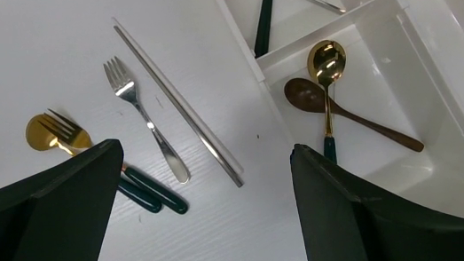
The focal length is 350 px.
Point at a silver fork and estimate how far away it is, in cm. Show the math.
Pixel: (122, 84)
Endpoints: (108, 61), (183, 183)
Span in pixels = √((183 - 108)² + (183 - 61)²) = 143 px
Actual span ≈ 16.4 cm
Distance from the camera = focal length · actual span / span in pixels = 350 · 16.4 / 143 = 40.1 cm
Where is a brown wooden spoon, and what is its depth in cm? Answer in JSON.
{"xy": [303, 93], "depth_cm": 36.6}
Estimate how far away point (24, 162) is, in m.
0.401
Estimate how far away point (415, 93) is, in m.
0.344
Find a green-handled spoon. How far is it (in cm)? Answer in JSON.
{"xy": [327, 56], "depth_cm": 34.9}
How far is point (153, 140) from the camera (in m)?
0.393
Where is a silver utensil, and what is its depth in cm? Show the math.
Pixel: (205, 134)
Endpoints: (113, 19), (242, 183)
Span in pixels = √((242 - 113)² + (183 - 19)²) = 209 px
Actual span ≈ 23.9 cm
Distance from the camera = focal length · actual span / span in pixels = 350 · 23.9 / 209 = 40.0 cm
